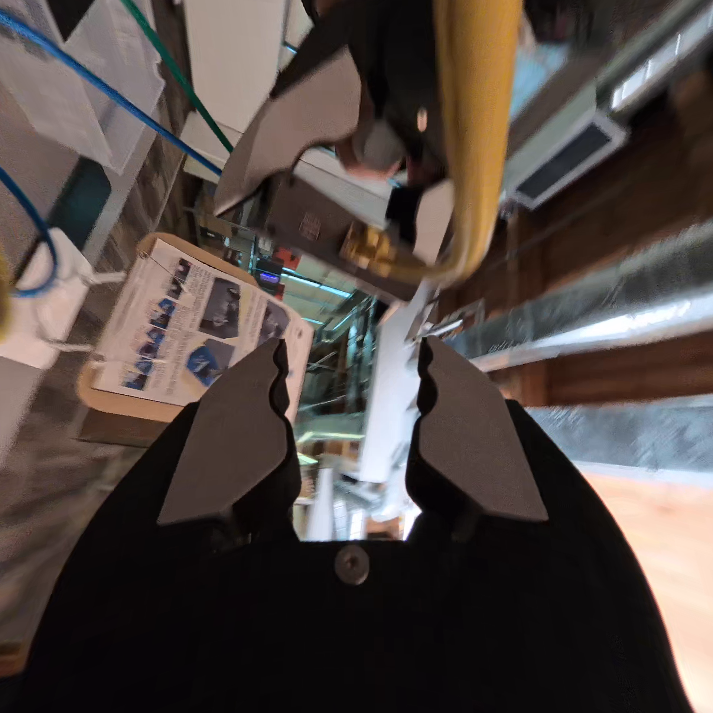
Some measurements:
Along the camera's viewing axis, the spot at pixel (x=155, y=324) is 20.9 in out.
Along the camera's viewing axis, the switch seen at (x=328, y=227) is 5.1 in out.
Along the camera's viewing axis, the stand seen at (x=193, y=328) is 22.6 in out.
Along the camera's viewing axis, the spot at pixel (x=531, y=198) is 94.8 in out.
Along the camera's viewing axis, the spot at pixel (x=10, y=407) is 20.2 in out.
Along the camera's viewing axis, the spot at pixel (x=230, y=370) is 4.1 in out.
